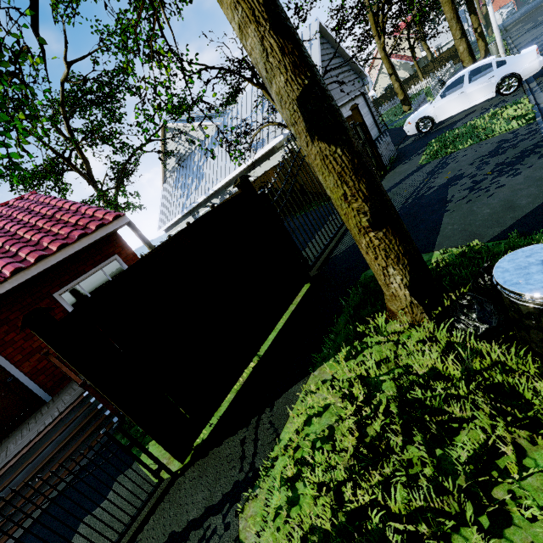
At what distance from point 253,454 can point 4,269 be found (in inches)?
293

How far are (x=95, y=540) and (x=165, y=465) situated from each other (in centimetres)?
115

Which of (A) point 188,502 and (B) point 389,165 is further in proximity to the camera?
(B) point 389,165

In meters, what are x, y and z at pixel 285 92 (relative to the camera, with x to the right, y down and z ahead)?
(0.14, -1.73, 2.62)

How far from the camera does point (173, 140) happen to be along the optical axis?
21.5 meters

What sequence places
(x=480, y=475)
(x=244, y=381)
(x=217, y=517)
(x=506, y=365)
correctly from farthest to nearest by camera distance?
(x=244, y=381) → (x=217, y=517) → (x=506, y=365) → (x=480, y=475)

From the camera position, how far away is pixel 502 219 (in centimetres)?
424

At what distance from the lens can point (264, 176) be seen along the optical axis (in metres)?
13.2

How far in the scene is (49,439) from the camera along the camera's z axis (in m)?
5.24

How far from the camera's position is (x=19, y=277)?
655cm

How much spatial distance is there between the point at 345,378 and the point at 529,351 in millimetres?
1756

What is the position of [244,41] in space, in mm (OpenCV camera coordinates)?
(-252, -2163, 2559)

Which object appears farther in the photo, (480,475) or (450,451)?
(450,451)

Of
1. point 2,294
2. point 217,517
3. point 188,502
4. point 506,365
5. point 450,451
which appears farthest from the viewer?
point 2,294

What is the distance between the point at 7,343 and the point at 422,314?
9029 mm

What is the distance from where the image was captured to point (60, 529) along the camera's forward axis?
386 centimetres

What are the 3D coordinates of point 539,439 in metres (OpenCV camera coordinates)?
(1.95, 1.23, 1.98)

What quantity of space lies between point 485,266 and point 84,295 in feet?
30.3

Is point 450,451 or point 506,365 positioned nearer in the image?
point 450,451

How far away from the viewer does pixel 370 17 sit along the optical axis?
62.5 feet

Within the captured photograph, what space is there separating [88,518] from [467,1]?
3450 cm

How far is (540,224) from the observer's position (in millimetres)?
3742

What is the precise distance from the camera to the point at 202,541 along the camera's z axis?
2.65 metres
